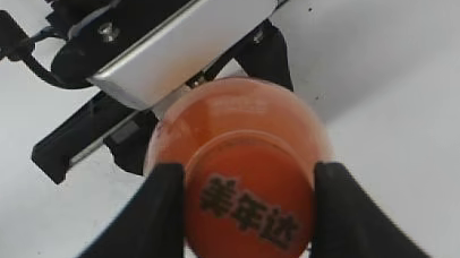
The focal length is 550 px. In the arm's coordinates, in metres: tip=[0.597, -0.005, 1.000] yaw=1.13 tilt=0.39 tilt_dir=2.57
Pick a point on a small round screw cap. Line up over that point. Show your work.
Small round screw cap: pixel (248, 221)
Spot straight below the gripper: (251, 206)
Error right in the image ≈ -0.001 m
Error up in the image ≈ 0.000 m
Image right, in the arm's axes = (cos(yaw), sin(yaw)) = (cos(1.13), sin(1.13)) = (0.427, 0.904)
Image up, in the arm's axes = (-sin(yaw), cos(yaw)) = (-0.904, 0.427)
Move = error right × image right + error up × image up = -0.001 × (0.427, 0.904) + 0.000 × (-0.904, 0.427) = (0.000, -0.001) m
Goal = tip + move = (0.597, -0.005) + (0.000, -0.001) = (0.597, -0.006) m
Distance to move = √(0.000² + (-0.001)²) = 0.001 m
Lined up to begin with (within 0.02 m)? 0.001 < 0.02, so yes
